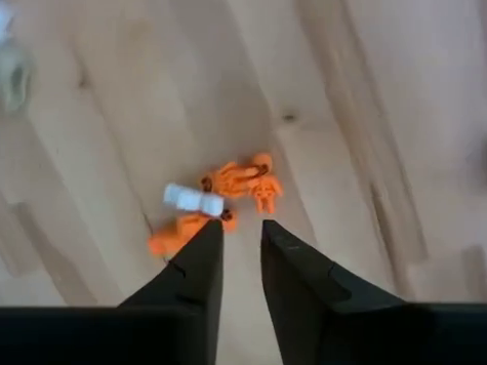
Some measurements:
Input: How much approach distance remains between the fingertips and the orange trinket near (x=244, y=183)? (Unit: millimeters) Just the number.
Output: 75
